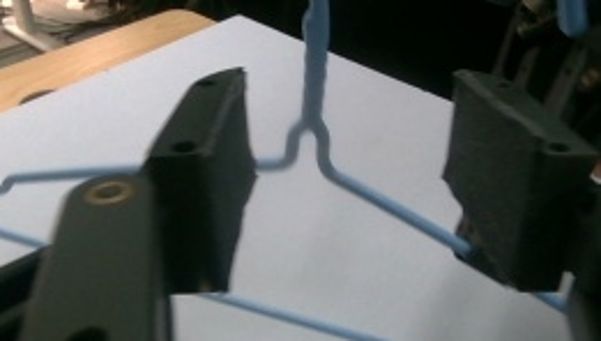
Relative to the camera, the spot at pixel x=328, y=243 sits at a depth of 13.3 inches.
The spot at pixel x=440, y=215 sits 14.6 inches from the camera.
In this photo, of the spot at pixel x=104, y=42 and the spot at pixel x=341, y=282, the one closer to the camera is the spot at pixel x=341, y=282.
In the real scene, the sheet located at x=180, y=63 and the spot at pixel x=104, y=42 are separated by 4.7 inches, point to point.
The sheet located at x=180, y=63 is at a depth of 19.9 inches.
The front-to-back separation from the spot at pixel x=26, y=270 back to the spot at pixel x=358, y=171 is 12.7 inches.
Taking depth into account, the spot at pixel x=358, y=171 and the spot at pixel x=328, y=243 are 3.3 inches apart.
Measured from the camera, the spot at pixel x=533, y=21 is 7.0 inches away.
